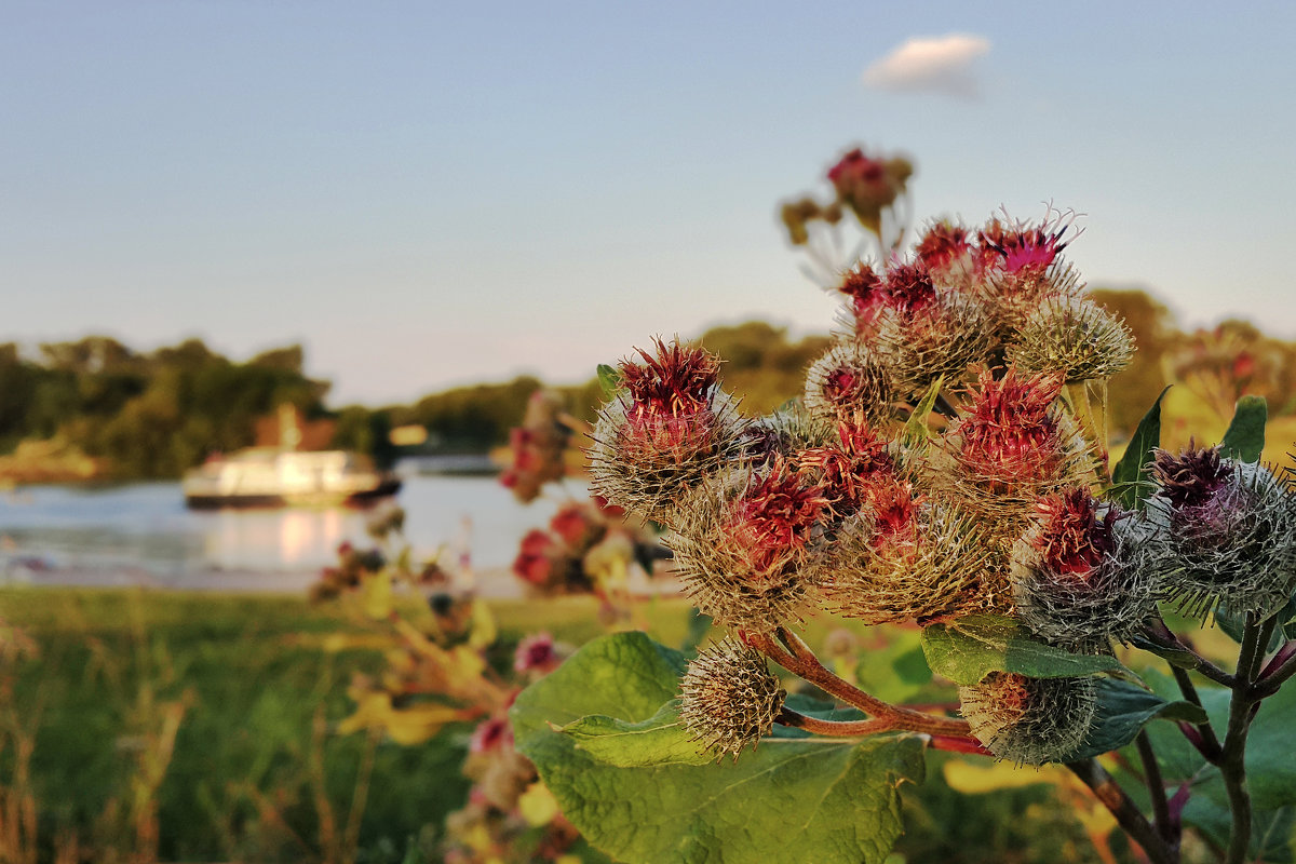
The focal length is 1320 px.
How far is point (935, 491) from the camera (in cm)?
23.5
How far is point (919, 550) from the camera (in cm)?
21.8
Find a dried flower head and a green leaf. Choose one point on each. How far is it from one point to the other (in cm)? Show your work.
Dried flower head: at (662, 430), depth ≈ 24.9 cm
Green leaf: at (1000, 651), depth ≈ 21.3 cm
Offset across the image ≈ 6.5 cm
Depth offset = 24.9 - 21.3 = 3.6 cm
Straight-line distance = √(offset across the image² + depth offset²) = √(6.5² + 3.6²) = 7.4 cm
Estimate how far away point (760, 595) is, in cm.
22.9
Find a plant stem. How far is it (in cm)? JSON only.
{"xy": [851, 692], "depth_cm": 24.5}
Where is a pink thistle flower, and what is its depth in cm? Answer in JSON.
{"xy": [670, 400], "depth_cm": 25.2}
